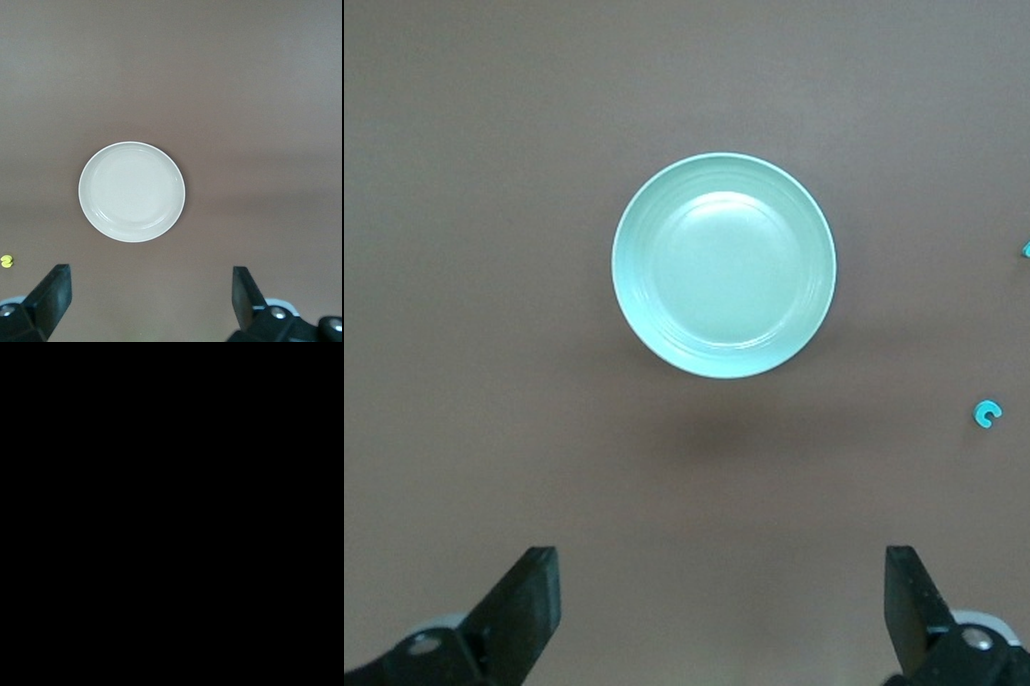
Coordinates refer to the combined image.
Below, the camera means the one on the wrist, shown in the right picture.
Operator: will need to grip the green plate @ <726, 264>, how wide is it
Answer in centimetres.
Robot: 19.7 cm
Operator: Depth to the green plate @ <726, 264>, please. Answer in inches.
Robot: 19.9 in
